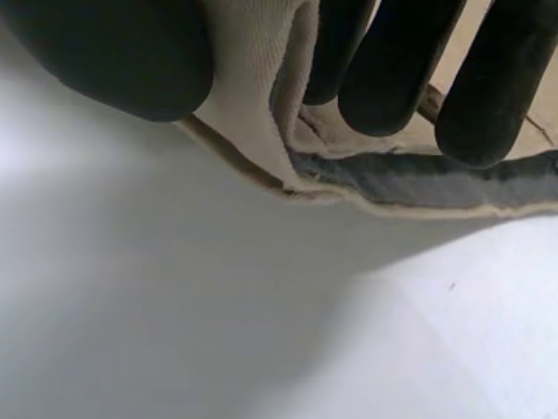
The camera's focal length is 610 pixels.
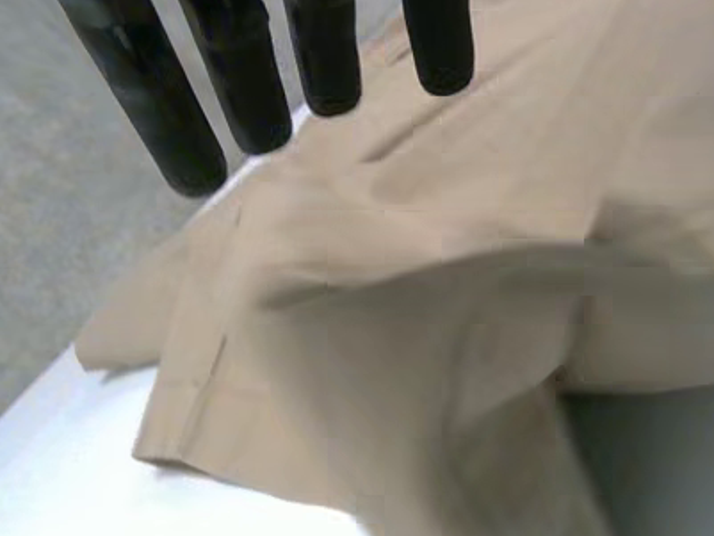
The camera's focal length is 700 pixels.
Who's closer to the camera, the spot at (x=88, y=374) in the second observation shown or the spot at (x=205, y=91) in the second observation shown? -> Closer: the spot at (x=88, y=374) in the second observation shown
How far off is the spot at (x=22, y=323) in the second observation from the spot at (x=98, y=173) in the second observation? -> approx 0.154 m
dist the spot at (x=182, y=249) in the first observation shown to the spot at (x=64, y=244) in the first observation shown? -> About 0.031 m apart.
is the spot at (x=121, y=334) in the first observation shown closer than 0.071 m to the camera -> no
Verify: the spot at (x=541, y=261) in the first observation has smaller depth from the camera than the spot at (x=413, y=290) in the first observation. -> no
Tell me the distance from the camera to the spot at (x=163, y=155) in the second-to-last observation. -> Approximately 0.189 m.
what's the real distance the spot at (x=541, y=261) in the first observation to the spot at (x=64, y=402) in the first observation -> Around 0.194 m, point to point.
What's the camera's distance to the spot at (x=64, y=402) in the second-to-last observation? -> It's roughly 0.137 m from the lens.
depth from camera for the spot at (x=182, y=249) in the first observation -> Close to 0.172 m.
